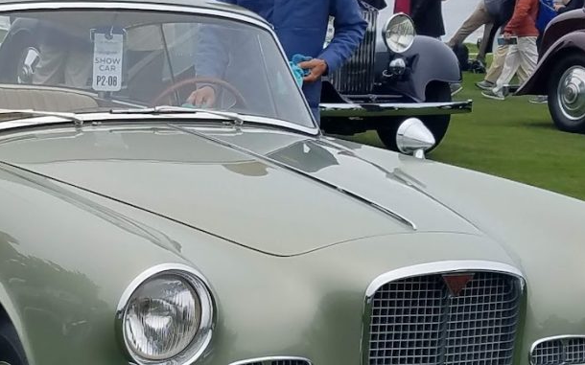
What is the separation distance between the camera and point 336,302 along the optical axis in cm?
315

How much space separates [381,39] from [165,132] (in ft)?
24.9

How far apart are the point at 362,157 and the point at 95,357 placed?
1756 mm

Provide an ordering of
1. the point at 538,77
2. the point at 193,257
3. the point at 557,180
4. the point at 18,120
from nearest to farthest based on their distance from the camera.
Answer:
the point at 193,257, the point at 18,120, the point at 557,180, the point at 538,77

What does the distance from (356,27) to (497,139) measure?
7.22m

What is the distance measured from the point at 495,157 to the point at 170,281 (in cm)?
913

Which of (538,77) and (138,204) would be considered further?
(538,77)

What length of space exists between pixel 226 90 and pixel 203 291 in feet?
5.91

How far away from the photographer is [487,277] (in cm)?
333

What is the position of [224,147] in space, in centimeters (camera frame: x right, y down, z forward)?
(-22, -11, 426)

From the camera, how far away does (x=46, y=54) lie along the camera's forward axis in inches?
175

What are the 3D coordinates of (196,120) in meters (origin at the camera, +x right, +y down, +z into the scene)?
(-0.33, -0.21, 4.56)

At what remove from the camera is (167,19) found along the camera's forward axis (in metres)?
4.73

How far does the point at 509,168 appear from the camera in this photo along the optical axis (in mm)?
11285

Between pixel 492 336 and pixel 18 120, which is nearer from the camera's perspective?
pixel 492 336

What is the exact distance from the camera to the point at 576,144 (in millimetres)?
13041

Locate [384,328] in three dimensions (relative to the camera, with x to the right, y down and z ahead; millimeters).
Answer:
(219, 350, 3208)

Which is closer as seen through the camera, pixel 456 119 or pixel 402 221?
pixel 402 221

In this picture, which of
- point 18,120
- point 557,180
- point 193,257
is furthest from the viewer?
point 557,180

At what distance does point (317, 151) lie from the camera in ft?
14.5

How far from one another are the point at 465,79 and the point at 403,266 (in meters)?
16.7

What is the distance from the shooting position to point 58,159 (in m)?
3.91

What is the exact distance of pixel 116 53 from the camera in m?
4.51
